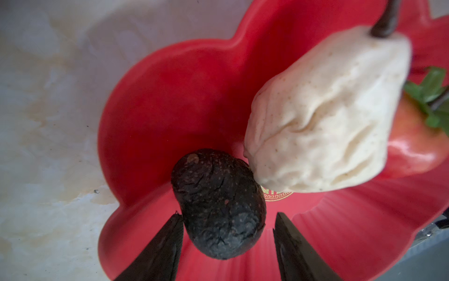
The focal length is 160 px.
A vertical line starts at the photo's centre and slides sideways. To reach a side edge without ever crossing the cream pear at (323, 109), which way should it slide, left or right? left
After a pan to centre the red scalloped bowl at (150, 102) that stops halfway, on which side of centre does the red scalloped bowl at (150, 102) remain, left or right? left
